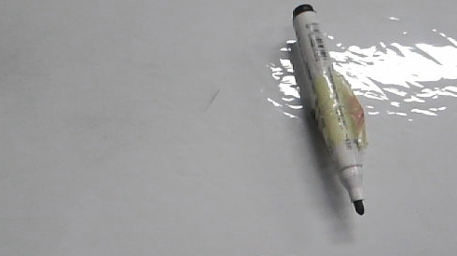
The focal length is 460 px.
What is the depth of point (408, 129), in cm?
27.7
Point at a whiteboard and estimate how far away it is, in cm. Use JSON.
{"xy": [120, 161], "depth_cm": 26.6}
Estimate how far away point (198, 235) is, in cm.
25.3
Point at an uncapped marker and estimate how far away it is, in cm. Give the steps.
Pixel: (332, 110)
Edges: (314, 118), (356, 97)
Apparent size = √((356 - 314)² + (118 - 97)²) = 47 px
Actual size ≈ 2.6 cm
Depth = focal length × actual size / apparent size = 460 × 2.6 / 47 = 25.4 cm
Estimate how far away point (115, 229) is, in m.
0.253
